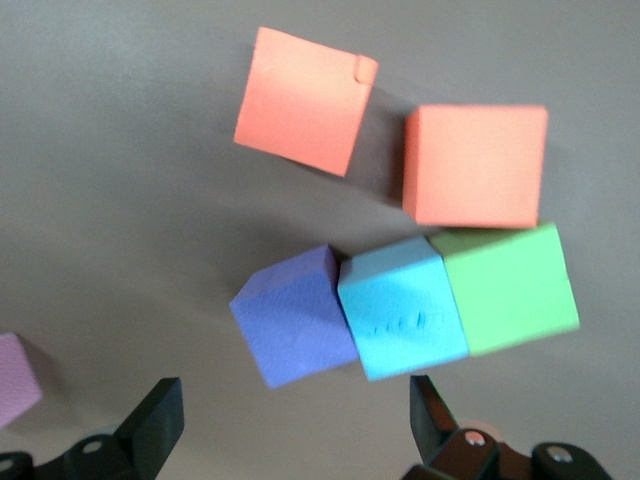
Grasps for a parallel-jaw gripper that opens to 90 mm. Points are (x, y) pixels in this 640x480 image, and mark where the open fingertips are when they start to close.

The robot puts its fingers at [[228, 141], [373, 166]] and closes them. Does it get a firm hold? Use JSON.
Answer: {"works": true}

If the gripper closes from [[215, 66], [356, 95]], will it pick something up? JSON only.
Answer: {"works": false, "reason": "finger_hits_object"}

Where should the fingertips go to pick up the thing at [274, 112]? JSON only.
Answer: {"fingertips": [[242, 90], [380, 132]]}

